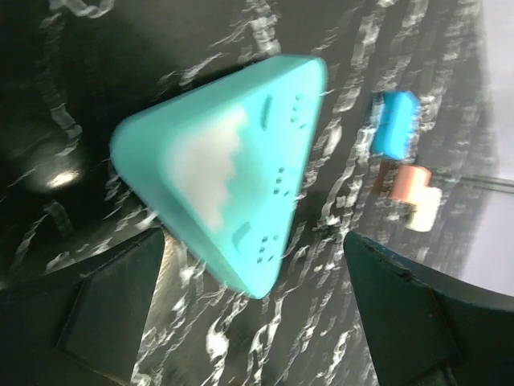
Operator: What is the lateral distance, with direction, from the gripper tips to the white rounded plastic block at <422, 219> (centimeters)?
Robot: 23.4 centimeters right
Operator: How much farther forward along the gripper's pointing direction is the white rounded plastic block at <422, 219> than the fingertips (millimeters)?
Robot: 182 millimeters
